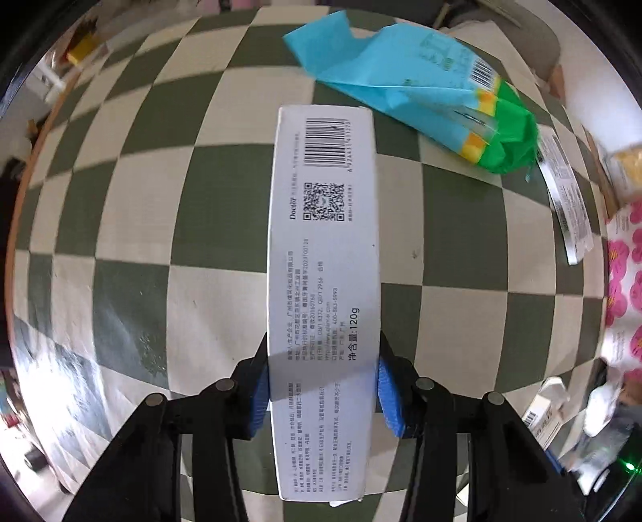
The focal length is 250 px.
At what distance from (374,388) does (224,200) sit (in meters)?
0.156

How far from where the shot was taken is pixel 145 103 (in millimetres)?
166

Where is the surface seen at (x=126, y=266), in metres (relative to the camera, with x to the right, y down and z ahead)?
(-0.165, -0.006, 0.157)

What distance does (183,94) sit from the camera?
16.9cm

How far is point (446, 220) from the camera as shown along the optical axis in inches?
7.00

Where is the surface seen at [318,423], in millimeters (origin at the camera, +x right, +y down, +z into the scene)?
(-3, 70, 100)

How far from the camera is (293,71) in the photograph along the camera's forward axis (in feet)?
0.579

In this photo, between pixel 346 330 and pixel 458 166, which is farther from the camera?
pixel 458 166

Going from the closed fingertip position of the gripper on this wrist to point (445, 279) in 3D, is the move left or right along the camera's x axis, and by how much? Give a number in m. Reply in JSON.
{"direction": "right", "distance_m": 0.094}

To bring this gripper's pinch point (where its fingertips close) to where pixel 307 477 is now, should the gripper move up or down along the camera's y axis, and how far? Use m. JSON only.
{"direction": "down", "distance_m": 0.074}

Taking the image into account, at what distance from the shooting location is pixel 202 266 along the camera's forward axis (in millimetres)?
161

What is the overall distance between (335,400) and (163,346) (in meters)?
0.141

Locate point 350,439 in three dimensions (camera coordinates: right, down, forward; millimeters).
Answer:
(13, 81, 100)

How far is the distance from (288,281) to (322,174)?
0.051 m

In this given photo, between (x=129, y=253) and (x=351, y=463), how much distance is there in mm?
218

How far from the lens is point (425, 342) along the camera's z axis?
170 millimetres

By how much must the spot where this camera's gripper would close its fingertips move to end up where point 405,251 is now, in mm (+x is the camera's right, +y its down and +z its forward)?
(60, -51, 43)

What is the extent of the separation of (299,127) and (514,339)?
0.244m

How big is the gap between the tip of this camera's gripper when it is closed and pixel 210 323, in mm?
86

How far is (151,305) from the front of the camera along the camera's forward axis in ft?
0.516

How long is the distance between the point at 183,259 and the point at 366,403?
15.4 centimetres

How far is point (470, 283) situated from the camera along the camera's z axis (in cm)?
17.5

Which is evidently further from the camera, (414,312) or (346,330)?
(414,312)

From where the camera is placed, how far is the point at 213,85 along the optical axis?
171mm
